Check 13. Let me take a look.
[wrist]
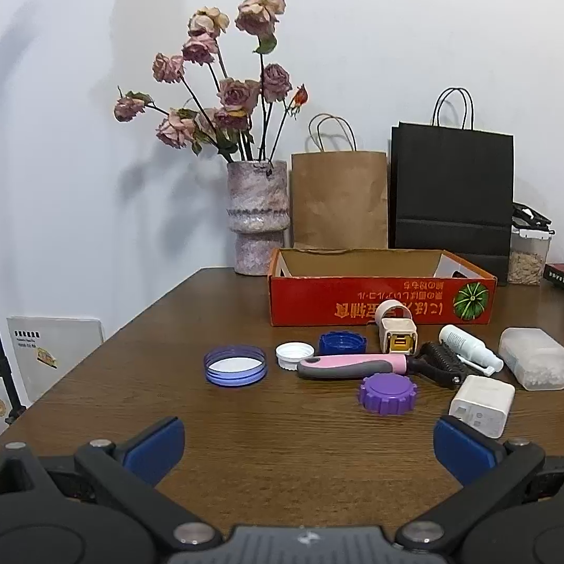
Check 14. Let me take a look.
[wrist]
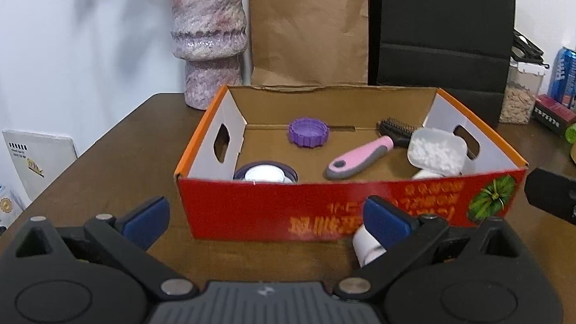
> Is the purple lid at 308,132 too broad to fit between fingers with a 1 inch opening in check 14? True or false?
True.
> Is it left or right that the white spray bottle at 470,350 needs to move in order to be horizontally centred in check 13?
Left.
